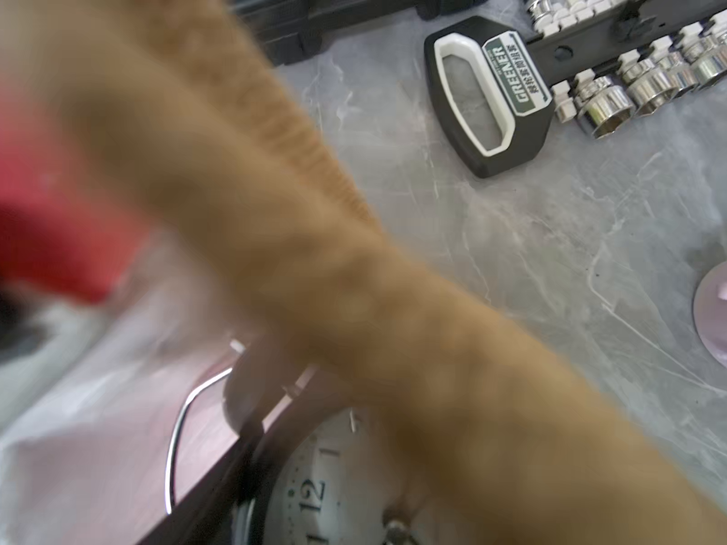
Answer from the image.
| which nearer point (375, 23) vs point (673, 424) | point (673, 424) |
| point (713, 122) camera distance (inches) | 9.0 |
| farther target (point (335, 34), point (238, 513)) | point (335, 34) |
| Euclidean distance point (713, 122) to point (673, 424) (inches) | 8.7 |
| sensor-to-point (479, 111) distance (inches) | 10.0 |
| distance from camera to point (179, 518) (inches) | 2.5 |
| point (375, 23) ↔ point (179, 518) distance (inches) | 13.8 |
